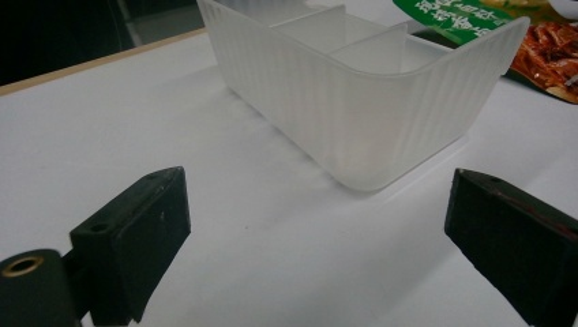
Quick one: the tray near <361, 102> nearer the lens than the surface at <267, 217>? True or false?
True
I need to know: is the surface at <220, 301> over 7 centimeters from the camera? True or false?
True
